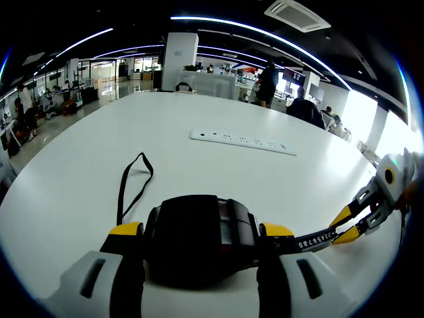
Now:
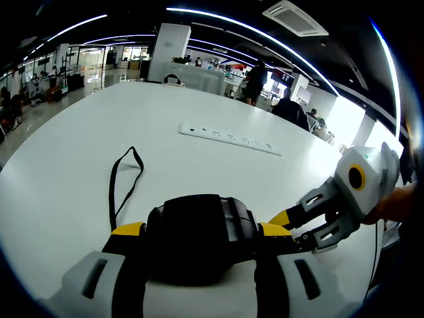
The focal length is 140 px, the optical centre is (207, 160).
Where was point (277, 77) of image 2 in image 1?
[288, 77]
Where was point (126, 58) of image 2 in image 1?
[138, 70]
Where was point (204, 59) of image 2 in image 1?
[215, 65]
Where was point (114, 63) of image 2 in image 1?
[126, 75]
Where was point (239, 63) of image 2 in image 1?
[250, 66]
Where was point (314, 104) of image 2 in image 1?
[328, 101]
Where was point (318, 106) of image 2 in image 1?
[332, 103]
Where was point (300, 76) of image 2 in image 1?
[311, 74]
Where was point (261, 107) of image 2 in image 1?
[275, 109]
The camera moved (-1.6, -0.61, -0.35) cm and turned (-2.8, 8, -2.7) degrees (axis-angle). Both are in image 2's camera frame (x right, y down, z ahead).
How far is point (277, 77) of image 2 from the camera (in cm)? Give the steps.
Match in image 1: (288, 77)
Lens distortion: too large to triangulate
Depth ≈ 266.1 cm
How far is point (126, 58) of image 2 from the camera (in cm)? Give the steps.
Match in image 1: (138, 70)
Lens distortion: too large to triangulate
Depth ≈ 370.2 cm
